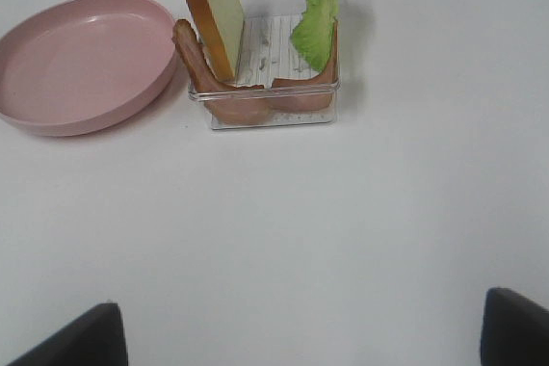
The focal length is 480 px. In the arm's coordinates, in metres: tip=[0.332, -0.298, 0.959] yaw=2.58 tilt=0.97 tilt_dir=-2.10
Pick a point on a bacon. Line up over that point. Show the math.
Bacon: pixel (239, 95)
Spot straight below the gripper: below the image
Offset right in the image ≈ -0.050 m
Offset up in the image ≈ 0.269 m
Image right, in the arm's axes = (cos(yaw), sin(yaw)) = (cos(2.58), sin(2.58)) = (-0.846, 0.533)
Image up, in the arm's axes = (-sin(yaw), cos(yaw)) = (-0.533, -0.846)
Move = offset right × image right + offset up × image up = -0.050 × (-0.846, 0.533) + 0.269 × (-0.533, -0.846) = (-0.101, -0.254) m
New position = tip + move = (0.332, -0.298) + (-0.101, -0.254) = (0.231, -0.552) m
Distance to move = √((-0.101)² + (-0.254)²) = 0.273 m
Lined up already (within 0.02 m)? 0.273 ≥ 0.02, so no
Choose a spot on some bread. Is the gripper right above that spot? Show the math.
Bread: pixel (217, 27)
Spot straight below the gripper: below the image
Offset right in the image ≈ -0.068 m
Offset up in the image ≈ 0.320 m
Image right, in the arm's axes = (cos(yaw), sin(yaw)) = (cos(2.58), sin(2.58)) = (-0.846, 0.533)
Image up, in the arm's axes = (-sin(yaw), cos(yaw)) = (-0.533, -0.846)
Move = offset right × image right + offset up × image up = -0.068 × (-0.846, 0.533) + 0.320 × (-0.533, -0.846) = (-0.113, -0.307) m
New position = tip + move = (0.332, -0.298) + (-0.113, -0.307) = (0.219, -0.605) m
Distance to move = √((-0.113)² + (-0.307)²) = 0.327 m
Lined up (within 0.02 m)? 0.327 ≥ 0.02, so no
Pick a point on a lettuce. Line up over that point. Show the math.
Lettuce: pixel (315, 27)
Spot straight below the gripper: below the image
Offset right in the image ≈ 0.017 m
Offset up in the image ≈ 0.343 m
Image right, in the arm's axes = (cos(yaw), sin(yaw)) = (cos(2.58), sin(2.58)) = (-0.846, 0.533)
Image up, in the arm's axes = (-sin(yaw), cos(yaw)) = (-0.533, -0.846)
Move = offset right × image right + offset up × image up = 0.017 × (-0.846, 0.533) + 0.343 × (-0.533, -0.846) = (-0.197, -0.281) m
New position = tip + move = (0.332, -0.298) + (-0.197, -0.281) = (0.135, -0.579) m
Distance to move = √((-0.197)² + (-0.281)²) = 0.343 m
Lined up already (within 0.02 m)? 0.343 ≥ 0.02, so no
